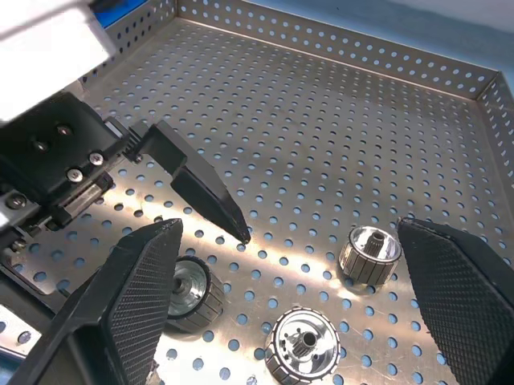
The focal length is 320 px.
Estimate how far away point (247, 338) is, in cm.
20.2
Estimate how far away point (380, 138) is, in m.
0.36
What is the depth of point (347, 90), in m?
0.41
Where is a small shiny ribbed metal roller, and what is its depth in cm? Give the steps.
Location: (370, 256)
Opposite edges: (358, 280), (381, 230)
Size in pixels = sqrt((381 - 358)^2 + (280 - 230)^2) = 55 px
True size ≈ 4.2 cm
Distance from the camera = focal length * true size / size in pixels = 320 * 4.2 / 55 = 24.4 cm
